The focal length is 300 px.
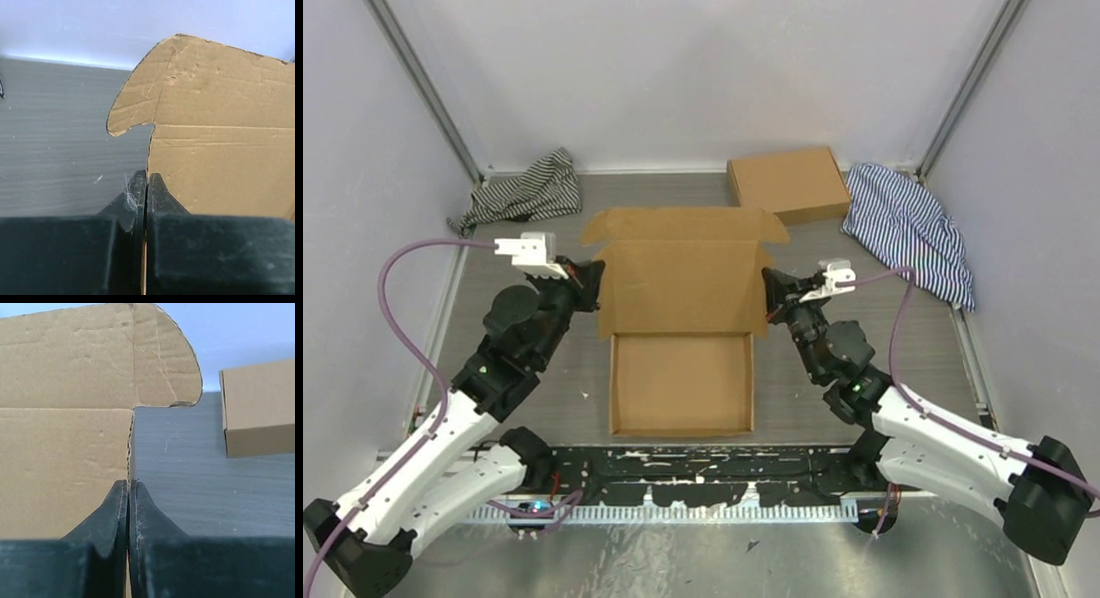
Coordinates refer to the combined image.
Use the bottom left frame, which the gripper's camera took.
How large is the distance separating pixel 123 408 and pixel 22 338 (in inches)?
3.08

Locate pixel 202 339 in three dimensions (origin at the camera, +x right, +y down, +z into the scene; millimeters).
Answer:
(111, -225, 605)

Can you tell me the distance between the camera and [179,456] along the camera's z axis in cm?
52.7

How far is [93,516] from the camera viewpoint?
97 millimetres

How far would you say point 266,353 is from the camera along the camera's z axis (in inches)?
23.18

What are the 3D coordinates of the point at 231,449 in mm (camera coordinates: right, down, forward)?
(135, -2, 482)

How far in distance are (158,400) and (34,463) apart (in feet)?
0.33

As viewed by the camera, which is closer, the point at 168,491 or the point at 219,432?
the point at 168,491

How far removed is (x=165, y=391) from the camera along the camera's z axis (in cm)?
16.6

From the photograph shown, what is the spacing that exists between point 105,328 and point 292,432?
1.202 feet

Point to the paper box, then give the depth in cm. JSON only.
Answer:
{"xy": [7, 447], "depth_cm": 20.6}

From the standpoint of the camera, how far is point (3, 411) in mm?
199

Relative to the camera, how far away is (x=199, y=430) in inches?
22.25

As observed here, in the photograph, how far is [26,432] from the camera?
198 mm

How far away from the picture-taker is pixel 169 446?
0.55 meters

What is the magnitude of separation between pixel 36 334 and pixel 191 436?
16.30 inches

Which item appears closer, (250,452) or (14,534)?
(14,534)

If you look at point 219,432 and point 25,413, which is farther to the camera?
point 219,432
